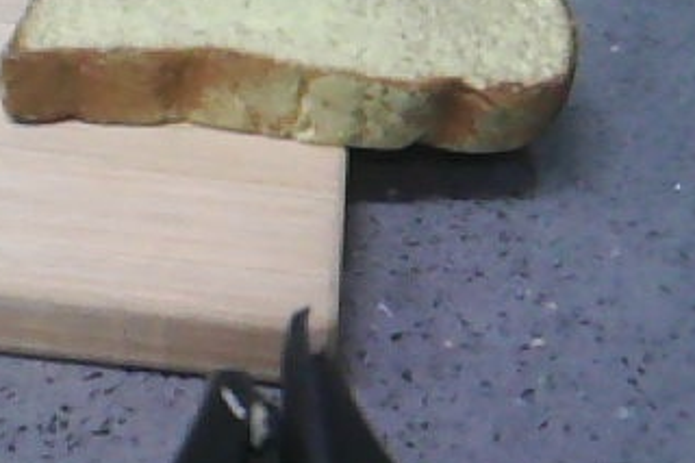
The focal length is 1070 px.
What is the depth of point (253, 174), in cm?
24.4
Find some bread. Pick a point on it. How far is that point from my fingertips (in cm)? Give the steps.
Where the fingertips would meet: at (283, 449), depth ≈ 11.7 cm
Bread: at (329, 27), depth ≈ 27.2 cm
Forward = object depth - fingertip depth = 27.2 - 11.7 = 15.5 cm
Right of the fingertips ≈ 1.6 cm
Down from the fingertips ≈ -6.5 cm
Total distance = √(forward² + right² + down²) = √(15.5² + 1.6² + (-6.5)²) = 16.9 cm
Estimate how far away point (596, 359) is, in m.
0.22
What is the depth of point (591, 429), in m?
0.20
